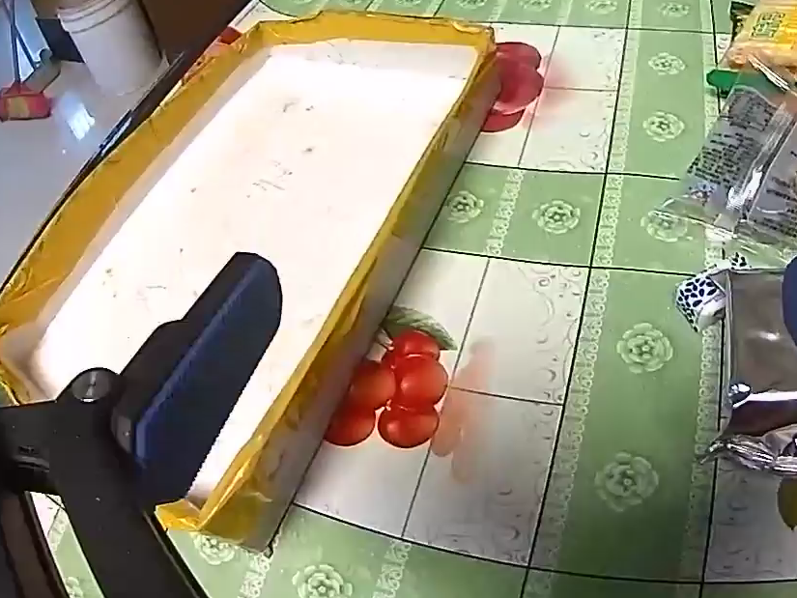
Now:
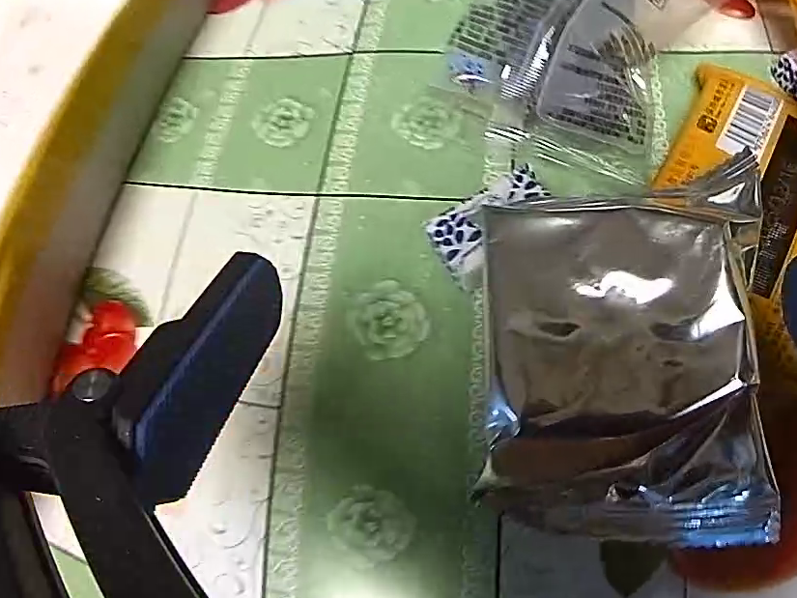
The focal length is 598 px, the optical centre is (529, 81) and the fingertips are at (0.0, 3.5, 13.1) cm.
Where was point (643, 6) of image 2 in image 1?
out of view
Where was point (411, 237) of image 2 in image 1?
[660, 296]
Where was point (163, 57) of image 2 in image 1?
[456, 162]
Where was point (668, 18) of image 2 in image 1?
out of view
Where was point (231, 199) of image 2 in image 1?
[520, 266]
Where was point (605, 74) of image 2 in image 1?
[791, 197]
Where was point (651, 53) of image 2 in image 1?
out of view
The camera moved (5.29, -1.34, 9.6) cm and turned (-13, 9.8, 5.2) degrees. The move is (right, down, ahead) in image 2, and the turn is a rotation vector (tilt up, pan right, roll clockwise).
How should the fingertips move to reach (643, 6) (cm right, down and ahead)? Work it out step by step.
Match in image 1: out of view, so can't triangulate
Depth ≈ 17.8 cm
Right of the camera = (x - centre x) * depth / focal length = (643 - 529) * 17.8 / 598 = 3.4 cm
Down from the camera = (y - centre y) * depth / focal length = (6 - 81) * 17.8 / 598 = -2.2 cm
From the fingertips = (right, down, depth) - fingertips = (3.4, -2.2, 17.8) - (0.0, 3.5, 13.1) = (3.4, -5.7, 4.7) cm
If I closed now, would that point be between the fingertips? no
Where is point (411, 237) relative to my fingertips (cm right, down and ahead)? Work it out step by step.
Match in image 1: (660, 296)
Lens distortion: too large to triangulate
Depth ≈ 16.9 cm
Right of the camera ≈ -3.5 cm
Down from the camera ≈ 4.6 cm
From the fingertips = (right, down, depth) - fingertips = (-3.5, 4.6, 16.9) - (0.0, 3.5, 13.1) = (-3.5, 1.1, 3.8) cm
If I closed now, would that point be between the fingertips? no
